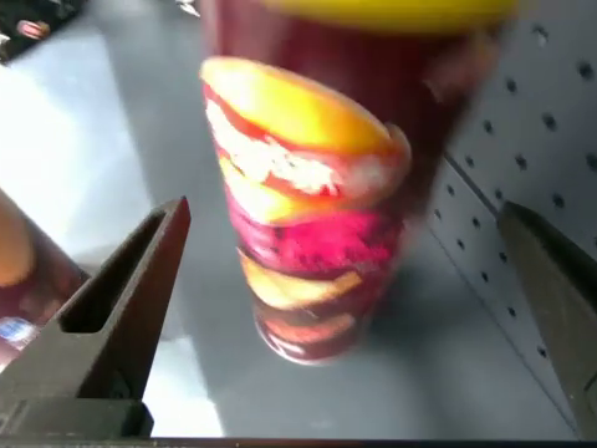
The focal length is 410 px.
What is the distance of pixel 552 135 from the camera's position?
0.597ft

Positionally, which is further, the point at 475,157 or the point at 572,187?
the point at 475,157

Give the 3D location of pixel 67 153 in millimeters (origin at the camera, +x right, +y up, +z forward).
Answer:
(-178, 54, 320)

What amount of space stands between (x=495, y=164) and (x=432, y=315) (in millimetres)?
103

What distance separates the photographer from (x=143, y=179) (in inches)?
12.15

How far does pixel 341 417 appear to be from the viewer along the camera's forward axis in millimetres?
225

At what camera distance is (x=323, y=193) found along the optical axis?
11.0 centimetres

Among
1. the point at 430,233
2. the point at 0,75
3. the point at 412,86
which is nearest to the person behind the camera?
the point at 412,86

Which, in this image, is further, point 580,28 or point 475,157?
point 475,157

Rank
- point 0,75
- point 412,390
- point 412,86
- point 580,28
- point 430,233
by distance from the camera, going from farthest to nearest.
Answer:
point 0,75
point 430,233
point 412,390
point 580,28
point 412,86

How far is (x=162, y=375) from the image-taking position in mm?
233

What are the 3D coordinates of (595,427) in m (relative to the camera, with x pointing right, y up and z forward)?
(0.059, -0.041, 0.078)

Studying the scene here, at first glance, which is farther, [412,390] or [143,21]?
[143,21]

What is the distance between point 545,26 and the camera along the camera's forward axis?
0.545ft

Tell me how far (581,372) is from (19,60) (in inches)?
18.53

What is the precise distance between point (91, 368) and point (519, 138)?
0.683 feet

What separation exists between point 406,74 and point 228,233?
0.724ft

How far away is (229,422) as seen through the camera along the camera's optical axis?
0.22 meters

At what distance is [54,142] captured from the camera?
0.33 m

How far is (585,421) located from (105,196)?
302 millimetres

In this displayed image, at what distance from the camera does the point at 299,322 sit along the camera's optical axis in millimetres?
180

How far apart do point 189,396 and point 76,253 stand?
0.403ft

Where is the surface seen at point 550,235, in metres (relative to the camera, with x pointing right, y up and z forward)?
(0.064, -0.003, 0.099)
